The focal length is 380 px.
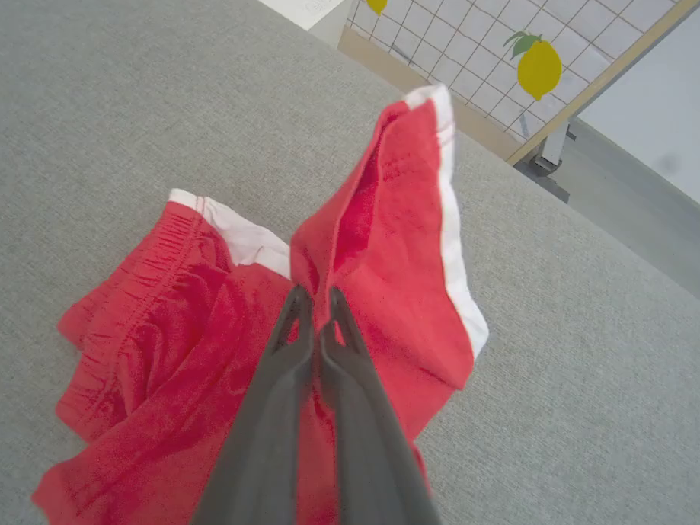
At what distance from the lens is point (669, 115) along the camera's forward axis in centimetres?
79.1

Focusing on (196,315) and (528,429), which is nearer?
(196,315)

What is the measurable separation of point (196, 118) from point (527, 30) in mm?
640

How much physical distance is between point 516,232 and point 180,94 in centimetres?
26.3

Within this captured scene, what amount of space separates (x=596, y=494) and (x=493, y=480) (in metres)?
0.07

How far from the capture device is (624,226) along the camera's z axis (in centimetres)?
91.2

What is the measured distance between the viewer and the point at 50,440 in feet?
0.51

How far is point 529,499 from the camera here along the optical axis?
221 mm

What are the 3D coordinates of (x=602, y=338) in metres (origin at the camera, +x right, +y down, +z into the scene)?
(0.176, 0.054, 0.286)

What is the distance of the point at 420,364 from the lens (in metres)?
0.15

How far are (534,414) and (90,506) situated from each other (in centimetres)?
23.6

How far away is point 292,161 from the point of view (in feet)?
0.82

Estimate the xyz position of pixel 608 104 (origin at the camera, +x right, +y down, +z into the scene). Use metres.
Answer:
(0.530, -0.327, 0.827)

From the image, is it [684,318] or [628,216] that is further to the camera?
[628,216]

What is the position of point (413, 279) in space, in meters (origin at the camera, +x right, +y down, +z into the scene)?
(0.023, 0.006, 0.145)

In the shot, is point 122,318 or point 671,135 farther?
point 671,135

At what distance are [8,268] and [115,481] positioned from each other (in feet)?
0.42

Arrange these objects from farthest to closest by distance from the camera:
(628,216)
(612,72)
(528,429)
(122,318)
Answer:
(628,216) → (612,72) → (528,429) → (122,318)

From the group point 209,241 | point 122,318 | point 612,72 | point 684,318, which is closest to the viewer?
point 122,318

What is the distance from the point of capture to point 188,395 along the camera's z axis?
0.465 ft

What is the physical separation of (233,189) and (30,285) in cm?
12.2

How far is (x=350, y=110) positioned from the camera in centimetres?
29.3

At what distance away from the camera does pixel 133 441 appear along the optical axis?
13.1cm
